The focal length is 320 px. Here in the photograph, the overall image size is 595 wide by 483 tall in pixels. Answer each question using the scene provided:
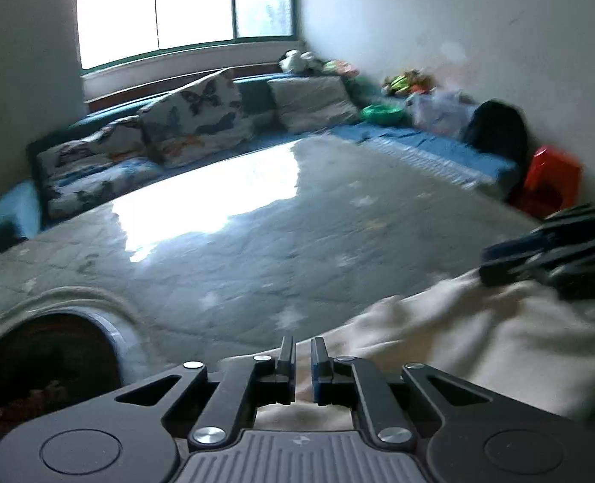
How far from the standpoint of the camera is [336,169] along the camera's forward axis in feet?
1.653

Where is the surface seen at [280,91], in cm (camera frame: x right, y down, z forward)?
(-11.7, -101.5, 198.1)

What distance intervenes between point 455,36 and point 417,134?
823 mm

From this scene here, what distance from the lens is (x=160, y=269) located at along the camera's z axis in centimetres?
30.6

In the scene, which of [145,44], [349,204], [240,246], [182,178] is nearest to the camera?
[240,246]

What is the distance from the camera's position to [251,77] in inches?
78.83

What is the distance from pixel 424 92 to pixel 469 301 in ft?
6.998

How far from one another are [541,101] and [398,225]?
6.226 ft

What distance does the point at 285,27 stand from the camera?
2.673 metres

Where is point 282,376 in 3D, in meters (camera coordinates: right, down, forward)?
(-0.005, 0.047, 0.104)

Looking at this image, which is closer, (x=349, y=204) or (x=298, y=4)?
(x=349, y=204)

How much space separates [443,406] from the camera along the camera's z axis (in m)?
0.065

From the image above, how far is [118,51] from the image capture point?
1.906 metres

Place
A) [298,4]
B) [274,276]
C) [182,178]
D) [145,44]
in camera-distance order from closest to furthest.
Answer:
[274,276] → [182,178] → [145,44] → [298,4]

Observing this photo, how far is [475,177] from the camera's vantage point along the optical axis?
130.4 centimetres

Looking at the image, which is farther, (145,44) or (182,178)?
(145,44)

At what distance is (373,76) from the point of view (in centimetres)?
234.1

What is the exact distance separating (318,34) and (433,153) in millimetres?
1889

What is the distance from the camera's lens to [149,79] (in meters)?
2.064

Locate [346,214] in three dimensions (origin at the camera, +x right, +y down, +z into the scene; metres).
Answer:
(0.058, -0.033, 0.377)

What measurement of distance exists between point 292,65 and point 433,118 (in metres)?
1.083

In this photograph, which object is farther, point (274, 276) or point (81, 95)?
point (81, 95)

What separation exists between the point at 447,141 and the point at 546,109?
716mm
